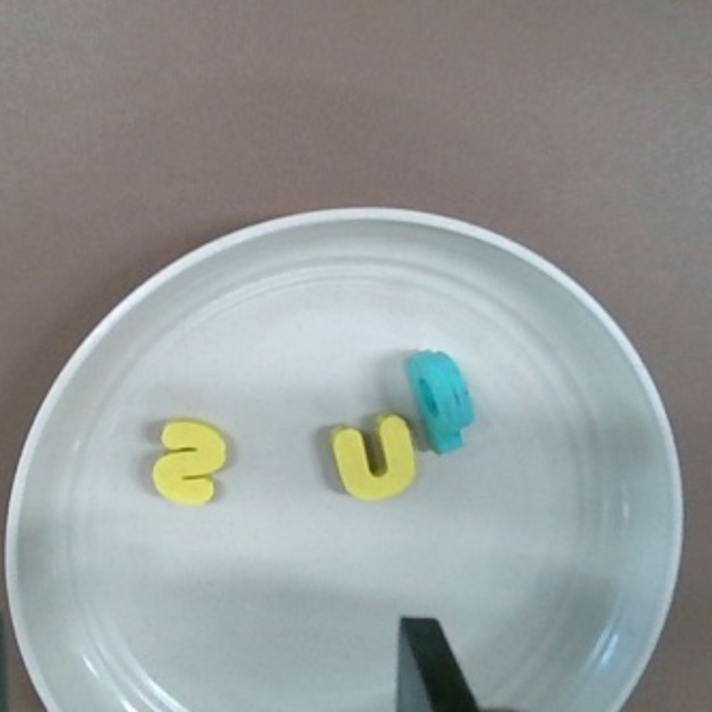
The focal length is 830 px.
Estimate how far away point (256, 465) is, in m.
0.253
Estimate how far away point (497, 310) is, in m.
0.245
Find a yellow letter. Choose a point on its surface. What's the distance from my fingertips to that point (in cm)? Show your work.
Where the fingertips would meet: at (206, 649), depth ≈ 16.4 cm
Yellow letter: at (380, 478), depth ≈ 25.1 cm
Ahead = object depth - fingertip depth = 25.1 - 16.4 = 8.7 cm
Right of the fingertips ≈ 4.7 cm
Down from the fingertips ≈ -2.0 cm
Total distance = √(ahead² + right² + down²) = √(8.7² + 4.7² + (-2.0)²) = 10.1 cm
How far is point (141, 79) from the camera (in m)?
0.240
